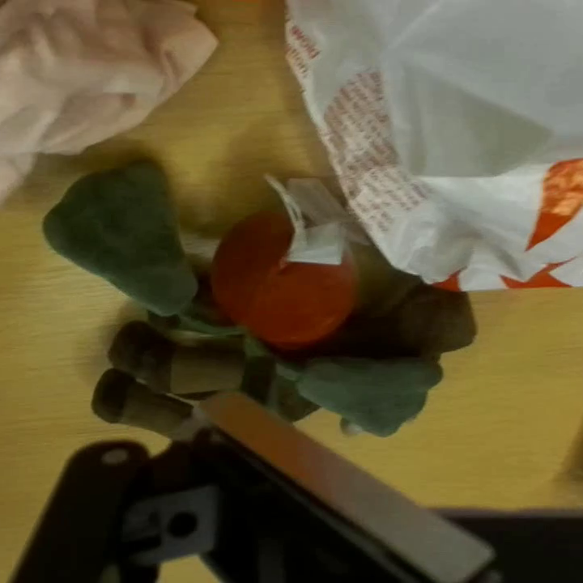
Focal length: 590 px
Query: How wide should I open the fingers to get around the leaf? Tell me briefly.
Result: 52 mm wide.
Query: Say the depth of the plush toys. Tell me briefly.
Result: 285 mm from the camera.
Query: Next, the distance between the plush toys at (283, 308) and the leaf at (125, 235). Tell me briefly.
Result: roughly 82 mm
